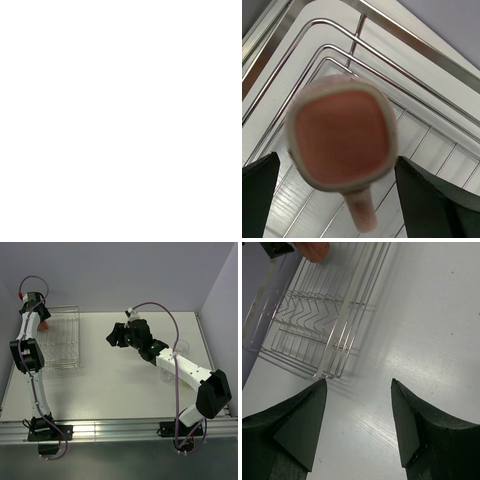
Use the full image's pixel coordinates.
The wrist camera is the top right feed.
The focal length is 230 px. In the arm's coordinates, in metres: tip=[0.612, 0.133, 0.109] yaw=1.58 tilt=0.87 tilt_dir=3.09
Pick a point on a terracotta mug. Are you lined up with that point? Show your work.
Terracotta mug: pixel (341, 138)
Where the gripper would land, going straight down: (336, 159)
Gap right in the image ≈ 0.001 m
Gap up in the image ≈ 0.016 m
Image right, in the arm's axes = (cos(yaw), sin(yaw)) = (cos(1.58), sin(1.58)) = (-0.009, 1.000)
Image up, in the arm's axes = (-sin(yaw), cos(yaw)) = (-1.000, -0.009)
Move = gap right * image right + gap up * image up = 0.001 * (-0.009, 1.000) + 0.016 * (-1.000, -0.009) = (-0.016, 0.001) m
New position = tip + move = (0.612, 0.133) + (-0.016, 0.001) = (0.596, 0.134) m
Length of the move = sqrt((-0.016)^2 + 0.001^2) = 0.016 m
Lined up (within 0.02 m)? 0.016 < 0.02, so yes
